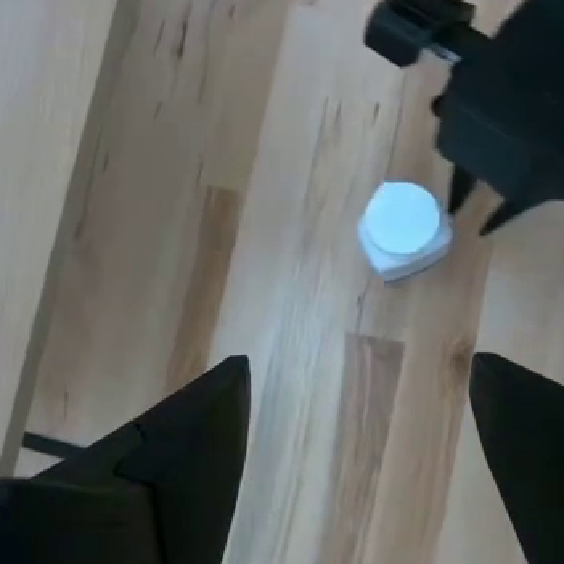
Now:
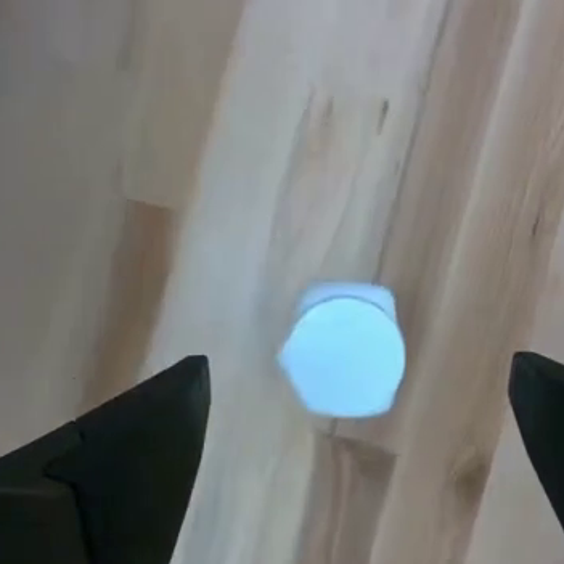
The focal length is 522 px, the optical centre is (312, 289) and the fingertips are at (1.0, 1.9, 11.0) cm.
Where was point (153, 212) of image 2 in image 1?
[223, 193]
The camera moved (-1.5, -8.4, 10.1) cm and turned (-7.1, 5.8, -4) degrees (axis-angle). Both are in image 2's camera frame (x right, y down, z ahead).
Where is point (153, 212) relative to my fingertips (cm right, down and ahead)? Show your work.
In image 1: (223, 193)
Lens distortion: small
With the camera's turn undone = (223, 193) rotated by (7.1, -5.8, 4) degrees = (173, 113)
Disparity in y = 113 - 212 = -99 px
Pixels from centre = 113 - 289 = -176 px
Depth = (focal length · move down - pixels from centre · move ahead) / disparity = (522 · (-8.4) - (-176) · 10.1) / (-99) = (-4384.8 - (-1777.6)) / (-99) = -2607.2 / (-99) = 26.3 cm
Right of the camera = (x - centre x) · depth / focal length = (153 - 312) · 26.3 / 522 = -8.0 cm
Down from the camera = (y - centre y) · depth / focal length = (212 - 289) · 26.3 / 522 = -3.9 cm
Offset = (right, down, depth) - fingertips = (-8.0, -3.9, 26.3) - (1.0, 1.9, 11.0) = (-9.0, -5.8, 15.3) cm
Between the fingers? no
